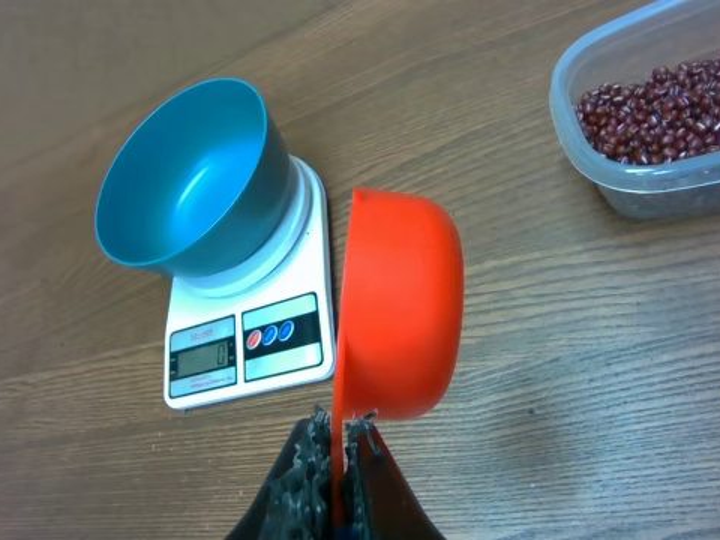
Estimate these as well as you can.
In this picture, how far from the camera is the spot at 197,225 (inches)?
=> approx. 16.9 inches
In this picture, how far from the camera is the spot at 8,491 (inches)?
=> approx. 17.4 inches
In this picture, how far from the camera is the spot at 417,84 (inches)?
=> approx. 17.4 inches
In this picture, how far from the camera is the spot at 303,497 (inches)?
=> approx. 2.5 inches
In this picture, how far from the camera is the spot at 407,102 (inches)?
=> approx. 17.2 inches
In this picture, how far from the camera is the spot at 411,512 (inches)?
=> approx. 2.4 inches
